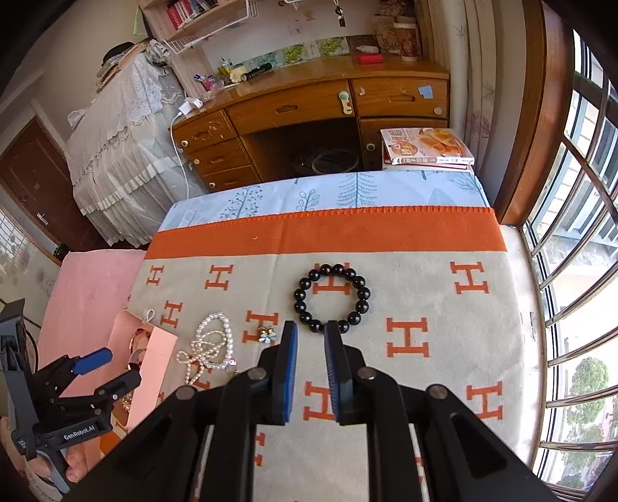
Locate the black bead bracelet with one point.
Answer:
(331, 297)

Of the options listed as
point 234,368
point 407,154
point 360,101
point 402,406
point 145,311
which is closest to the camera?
point 402,406

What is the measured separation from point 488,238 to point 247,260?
34.8 centimetres

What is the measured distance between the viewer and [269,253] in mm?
338

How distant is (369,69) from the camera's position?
558mm

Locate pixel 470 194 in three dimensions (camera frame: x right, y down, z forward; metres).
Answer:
(0.252, -0.113, 0.297)

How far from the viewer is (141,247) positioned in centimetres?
155.4

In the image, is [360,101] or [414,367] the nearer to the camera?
[414,367]

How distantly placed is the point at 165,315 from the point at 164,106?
1.145 meters

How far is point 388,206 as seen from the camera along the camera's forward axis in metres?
0.322

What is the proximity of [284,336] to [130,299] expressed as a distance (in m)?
0.457

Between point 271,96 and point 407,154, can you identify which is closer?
point 407,154

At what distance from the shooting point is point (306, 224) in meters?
0.347

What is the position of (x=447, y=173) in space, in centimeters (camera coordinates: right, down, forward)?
(23.5, -15.8, 33.1)

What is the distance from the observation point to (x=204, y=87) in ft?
3.089

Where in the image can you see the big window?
(571, 270)

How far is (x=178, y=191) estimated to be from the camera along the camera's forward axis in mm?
1082

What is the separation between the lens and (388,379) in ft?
0.242
